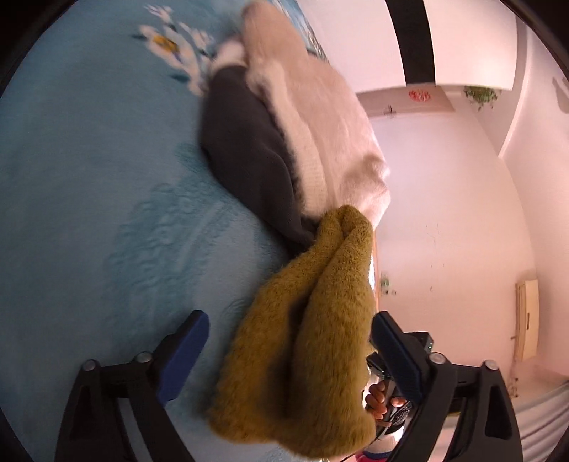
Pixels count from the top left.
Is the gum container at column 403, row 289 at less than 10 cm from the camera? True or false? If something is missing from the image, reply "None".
None
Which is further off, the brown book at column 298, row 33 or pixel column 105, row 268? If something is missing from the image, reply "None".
None
